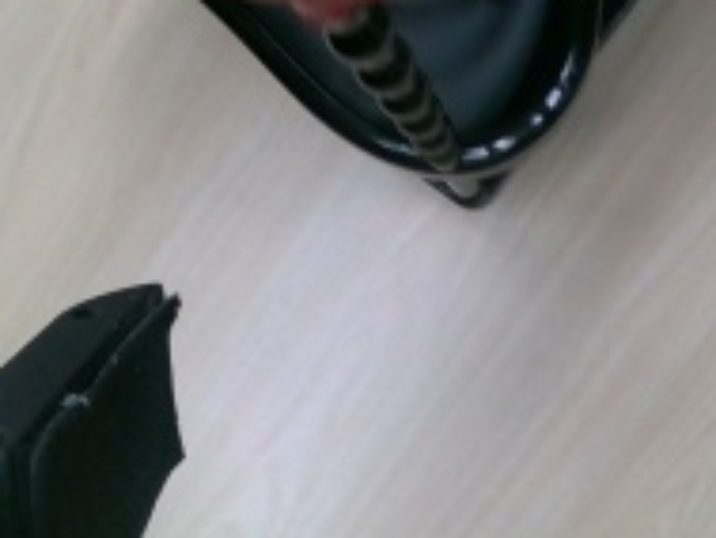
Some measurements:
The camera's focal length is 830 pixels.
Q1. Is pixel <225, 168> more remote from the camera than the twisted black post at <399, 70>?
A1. yes

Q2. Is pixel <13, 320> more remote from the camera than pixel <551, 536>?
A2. yes

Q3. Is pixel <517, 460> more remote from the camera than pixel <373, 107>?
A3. yes

